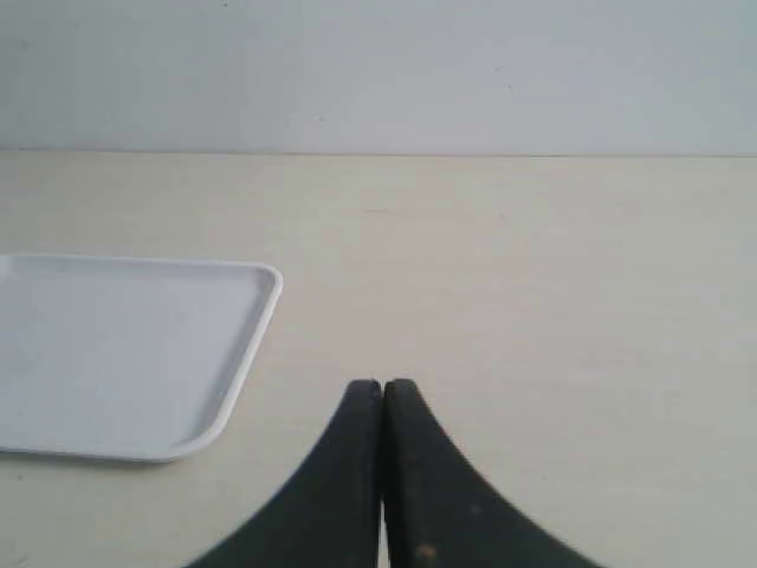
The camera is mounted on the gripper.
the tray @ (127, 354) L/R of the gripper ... left
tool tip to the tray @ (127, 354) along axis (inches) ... 10
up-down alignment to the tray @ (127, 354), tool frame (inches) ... 5 down
